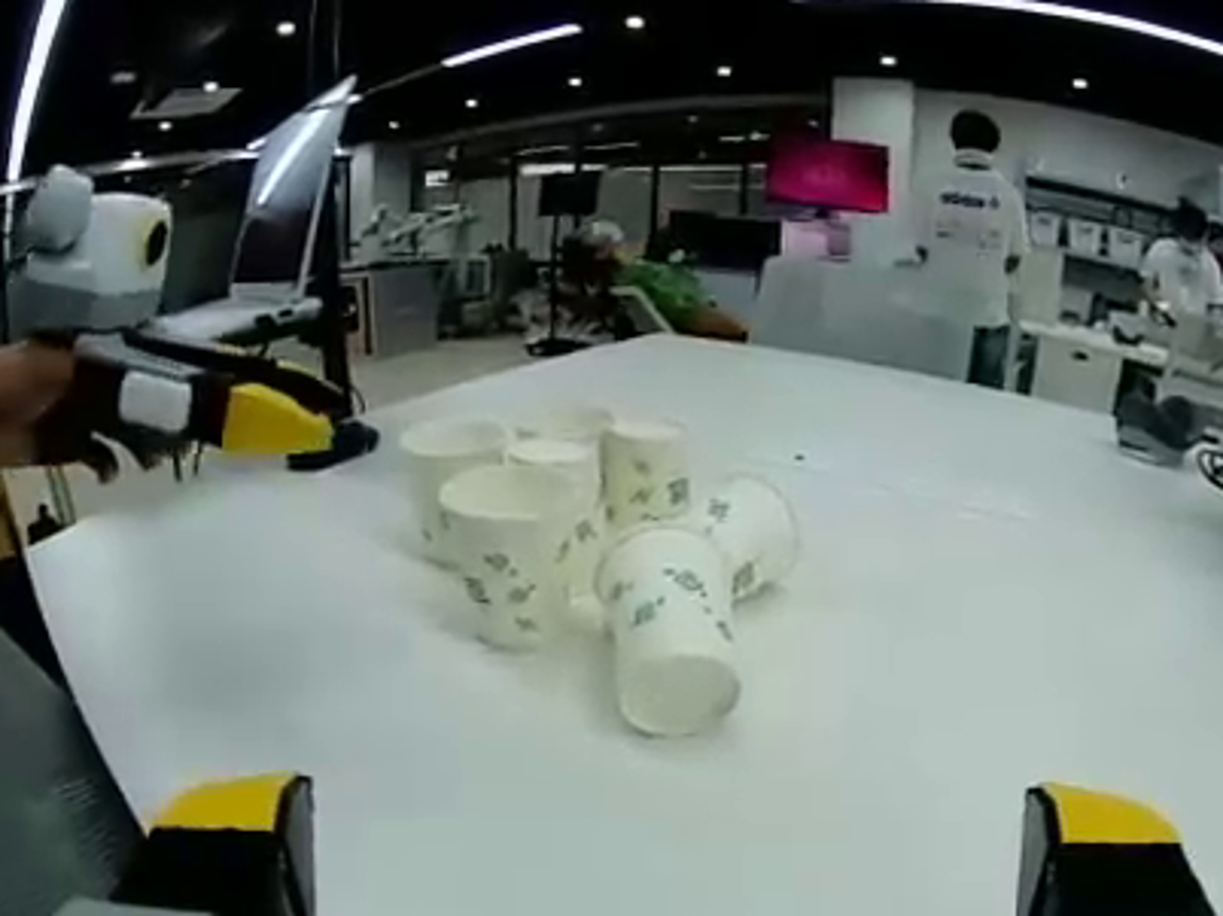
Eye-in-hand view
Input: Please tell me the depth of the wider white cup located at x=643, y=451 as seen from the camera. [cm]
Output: 41.3 centimeters
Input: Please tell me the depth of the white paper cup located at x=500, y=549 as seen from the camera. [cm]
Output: 30.8 centimeters
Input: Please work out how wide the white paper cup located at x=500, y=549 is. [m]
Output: 0.051 meters
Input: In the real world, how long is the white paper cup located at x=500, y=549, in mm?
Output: 100 millimeters
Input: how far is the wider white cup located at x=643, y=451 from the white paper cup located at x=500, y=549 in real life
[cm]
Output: 13.6 centimeters
